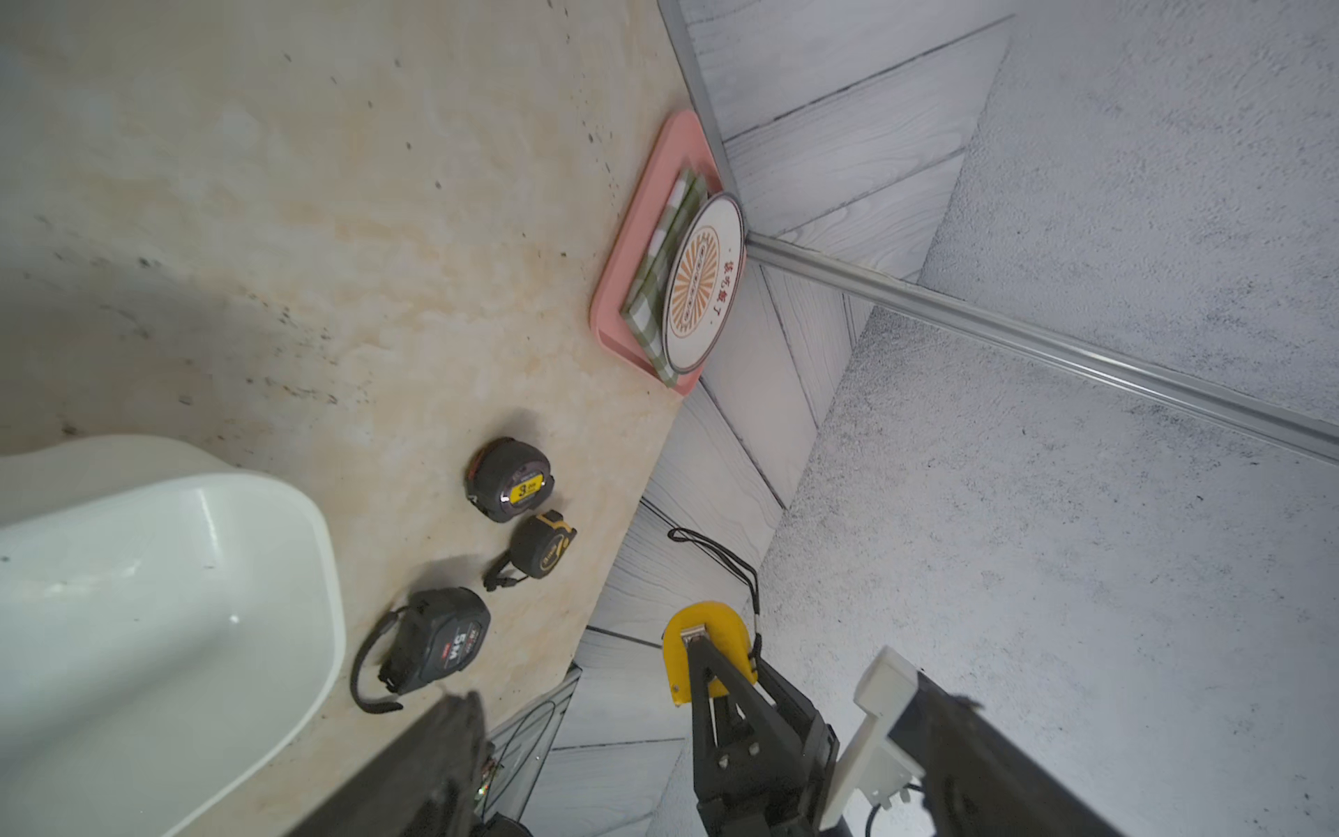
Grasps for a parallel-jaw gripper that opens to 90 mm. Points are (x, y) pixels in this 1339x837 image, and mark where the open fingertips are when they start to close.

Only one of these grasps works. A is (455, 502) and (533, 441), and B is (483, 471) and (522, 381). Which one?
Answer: A

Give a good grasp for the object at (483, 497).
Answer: [[469, 520], [527, 428]]

